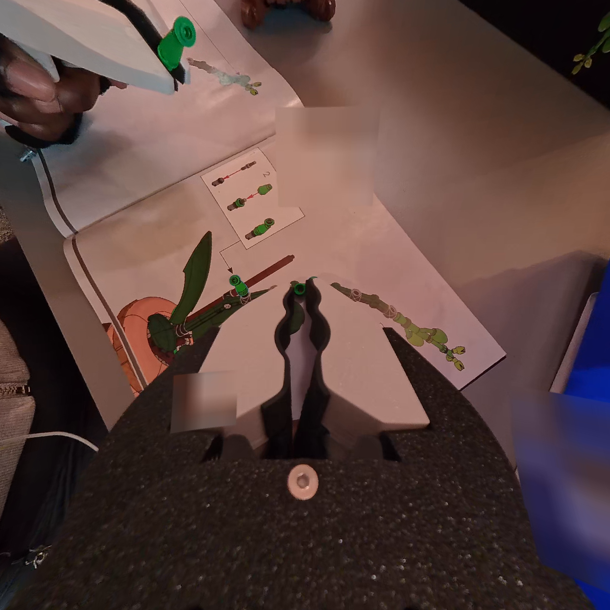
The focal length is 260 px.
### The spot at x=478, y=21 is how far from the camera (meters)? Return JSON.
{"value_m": 0.204}

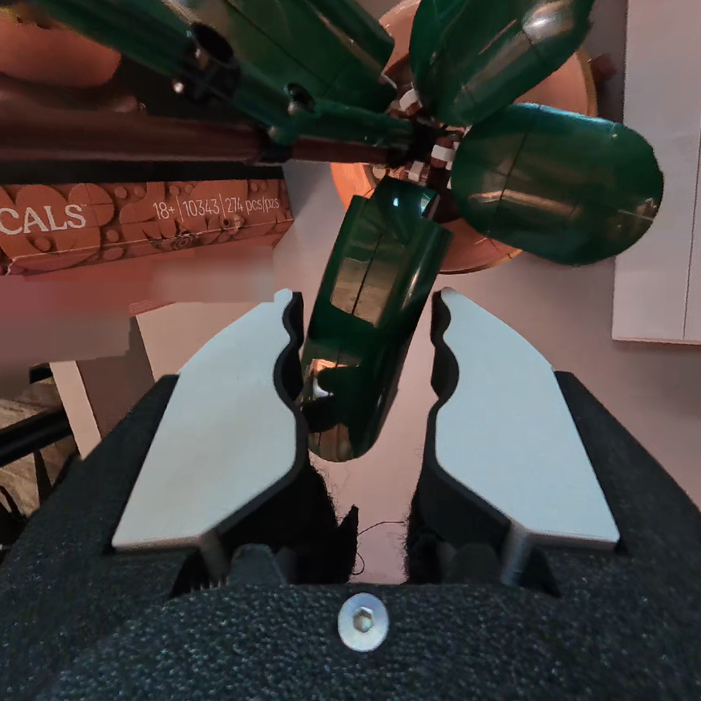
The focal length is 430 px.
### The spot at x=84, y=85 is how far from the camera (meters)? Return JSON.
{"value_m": 0.152}

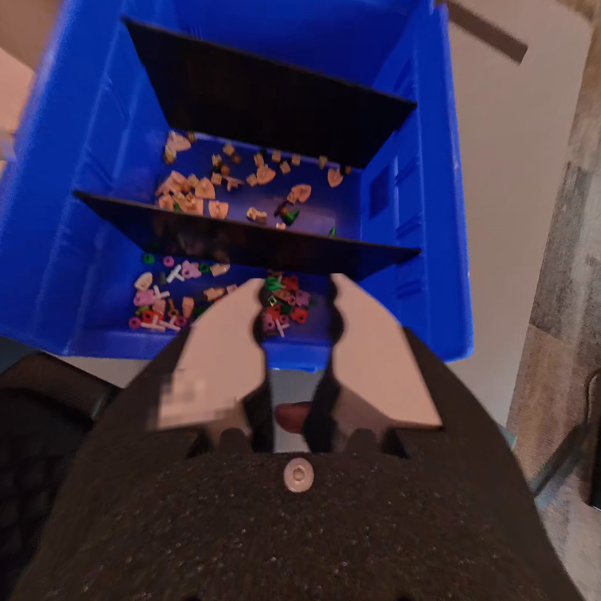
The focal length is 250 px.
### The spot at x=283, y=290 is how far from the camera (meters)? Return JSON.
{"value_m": 0.211}

